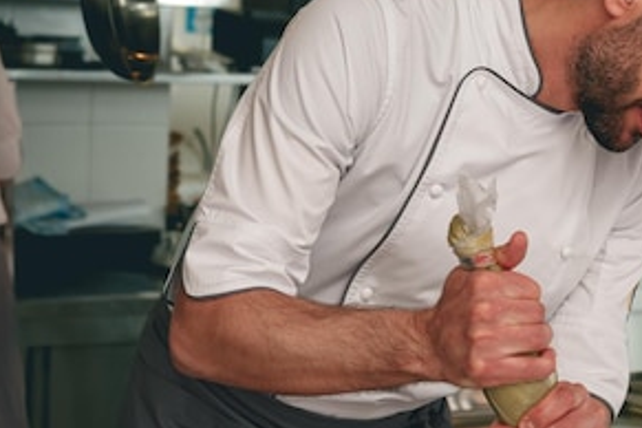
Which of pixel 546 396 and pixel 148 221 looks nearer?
pixel 546 396

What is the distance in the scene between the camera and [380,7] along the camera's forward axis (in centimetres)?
203

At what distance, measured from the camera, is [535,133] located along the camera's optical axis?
6.89 feet

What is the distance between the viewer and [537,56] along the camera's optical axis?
208cm

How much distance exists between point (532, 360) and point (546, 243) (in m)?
0.53

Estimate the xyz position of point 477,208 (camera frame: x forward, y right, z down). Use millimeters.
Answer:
(1608, 141, -5)

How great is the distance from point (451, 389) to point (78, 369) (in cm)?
247

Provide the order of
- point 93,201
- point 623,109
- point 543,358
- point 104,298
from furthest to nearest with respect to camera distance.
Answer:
1. point 93,201
2. point 104,298
3. point 623,109
4. point 543,358

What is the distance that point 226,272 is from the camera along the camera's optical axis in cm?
187

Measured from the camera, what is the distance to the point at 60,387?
4.54 m

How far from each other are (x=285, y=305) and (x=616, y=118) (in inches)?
17.2

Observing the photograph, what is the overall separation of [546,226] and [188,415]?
1.63 ft

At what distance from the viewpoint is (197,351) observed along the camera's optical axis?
6.29ft

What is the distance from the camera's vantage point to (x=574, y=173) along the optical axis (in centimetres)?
215

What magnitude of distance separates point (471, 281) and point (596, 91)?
441 millimetres

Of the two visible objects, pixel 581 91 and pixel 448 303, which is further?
pixel 581 91

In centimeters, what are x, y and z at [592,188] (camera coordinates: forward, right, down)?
(220, 34, -3)

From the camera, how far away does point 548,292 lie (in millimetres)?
2186

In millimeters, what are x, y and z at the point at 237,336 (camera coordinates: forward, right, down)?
(1862, -87, 127)

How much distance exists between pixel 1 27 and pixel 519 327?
359cm

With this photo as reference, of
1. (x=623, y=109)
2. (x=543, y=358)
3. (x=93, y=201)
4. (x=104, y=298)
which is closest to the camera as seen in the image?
(x=543, y=358)

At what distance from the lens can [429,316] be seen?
1.72 meters

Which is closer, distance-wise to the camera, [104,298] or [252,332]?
[252,332]
